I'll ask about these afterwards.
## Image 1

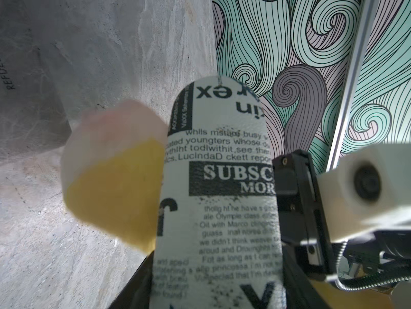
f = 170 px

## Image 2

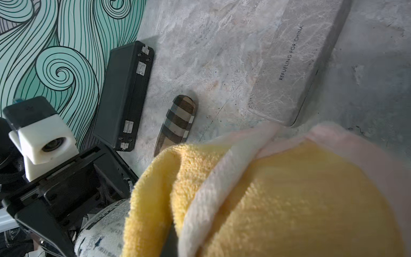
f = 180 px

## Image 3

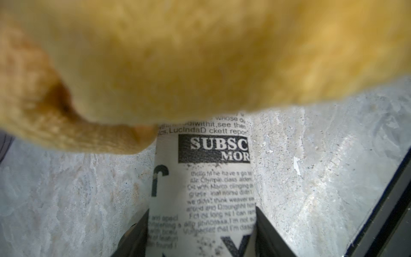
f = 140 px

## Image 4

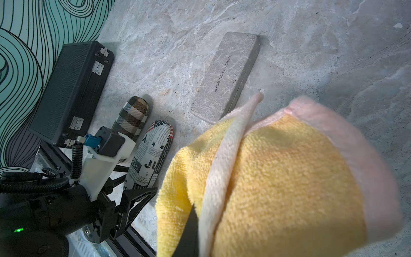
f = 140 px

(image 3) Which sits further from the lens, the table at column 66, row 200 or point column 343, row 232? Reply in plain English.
The table at column 66, row 200 is more distant.

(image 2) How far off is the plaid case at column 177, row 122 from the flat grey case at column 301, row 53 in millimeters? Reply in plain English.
~234 mm

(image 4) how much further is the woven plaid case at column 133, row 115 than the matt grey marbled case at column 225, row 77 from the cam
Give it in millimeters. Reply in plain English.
It's 72 mm farther away.

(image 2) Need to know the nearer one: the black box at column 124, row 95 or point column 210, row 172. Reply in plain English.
Point column 210, row 172, by the look of it.

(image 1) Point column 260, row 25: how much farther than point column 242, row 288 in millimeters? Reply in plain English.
I'd say 463 mm.

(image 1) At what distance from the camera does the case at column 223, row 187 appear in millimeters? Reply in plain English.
The depth is 88 mm.

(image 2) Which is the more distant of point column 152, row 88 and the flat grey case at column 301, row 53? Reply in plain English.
Point column 152, row 88, it's more distant.

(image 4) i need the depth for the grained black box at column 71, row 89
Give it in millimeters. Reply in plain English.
It's roughly 411 mm from the lens.

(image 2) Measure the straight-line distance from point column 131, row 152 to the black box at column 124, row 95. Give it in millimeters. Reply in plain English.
roughly 164 mm

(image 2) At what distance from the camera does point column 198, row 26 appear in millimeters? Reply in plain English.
That's 427 mm.

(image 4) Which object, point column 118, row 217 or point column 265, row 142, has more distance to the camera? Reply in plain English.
Point column 118, row 217, it's more distant.

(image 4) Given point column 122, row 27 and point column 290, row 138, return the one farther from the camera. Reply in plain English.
Point column 122, row 27, I'd say.

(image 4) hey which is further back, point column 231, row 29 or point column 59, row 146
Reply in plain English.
That's point column 59, row 146.

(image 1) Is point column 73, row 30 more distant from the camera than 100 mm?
Yes.

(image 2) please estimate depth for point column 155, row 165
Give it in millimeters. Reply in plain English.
It's about 89 mm away.

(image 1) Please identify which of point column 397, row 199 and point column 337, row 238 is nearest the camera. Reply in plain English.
Point column 397, row 199, I think.

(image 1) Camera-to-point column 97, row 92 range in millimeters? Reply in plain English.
Around 237 mm.

